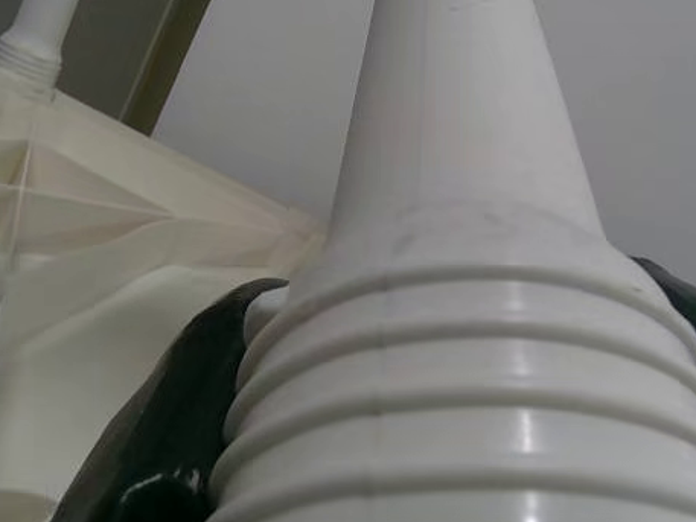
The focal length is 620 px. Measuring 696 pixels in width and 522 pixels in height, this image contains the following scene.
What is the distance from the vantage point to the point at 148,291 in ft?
1.085

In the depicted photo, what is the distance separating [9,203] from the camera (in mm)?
310

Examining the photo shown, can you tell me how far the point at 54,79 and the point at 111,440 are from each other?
55.1 cm

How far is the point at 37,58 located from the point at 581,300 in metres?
0.558

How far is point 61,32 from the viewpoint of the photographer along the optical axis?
0.542 metres

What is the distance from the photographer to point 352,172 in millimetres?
77

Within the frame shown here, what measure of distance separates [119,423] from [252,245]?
1.236 ft

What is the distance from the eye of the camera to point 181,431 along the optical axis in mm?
65

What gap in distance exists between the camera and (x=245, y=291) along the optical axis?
0.265ft

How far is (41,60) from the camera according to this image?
1.693ft

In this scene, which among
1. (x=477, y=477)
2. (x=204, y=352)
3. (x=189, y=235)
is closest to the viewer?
(x=477, y=477)

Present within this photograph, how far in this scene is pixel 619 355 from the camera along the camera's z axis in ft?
0.191

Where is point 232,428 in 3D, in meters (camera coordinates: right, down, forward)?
(-0.012, 0.017, 0.065)

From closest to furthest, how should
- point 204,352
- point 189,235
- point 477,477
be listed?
point 477,477 < point 204,352 < point 189,235

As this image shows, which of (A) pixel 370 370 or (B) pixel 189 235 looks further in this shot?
(B) pixel 189 235

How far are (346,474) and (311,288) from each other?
0.019 metres

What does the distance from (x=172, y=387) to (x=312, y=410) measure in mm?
19

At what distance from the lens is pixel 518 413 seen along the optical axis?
0.177ft

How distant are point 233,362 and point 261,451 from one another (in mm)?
14

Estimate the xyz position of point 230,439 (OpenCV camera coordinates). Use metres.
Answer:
(-0.012, 0.018, 0.065)

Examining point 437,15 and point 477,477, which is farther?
point 437,15

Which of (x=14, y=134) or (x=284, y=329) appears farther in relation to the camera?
(x=14, y=134)

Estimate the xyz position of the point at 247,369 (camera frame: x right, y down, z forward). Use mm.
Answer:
(-11, 12, 67)
